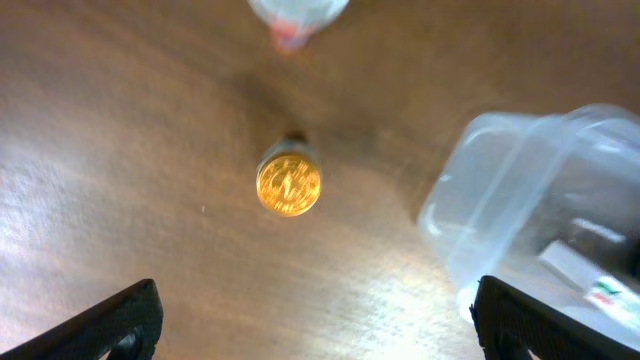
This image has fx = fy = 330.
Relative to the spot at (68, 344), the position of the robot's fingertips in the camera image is higher.
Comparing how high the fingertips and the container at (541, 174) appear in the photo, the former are lower.
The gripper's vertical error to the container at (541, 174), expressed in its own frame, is 4.3 cm down.
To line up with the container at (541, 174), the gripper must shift right.
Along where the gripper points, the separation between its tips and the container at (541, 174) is 17.7 cm.
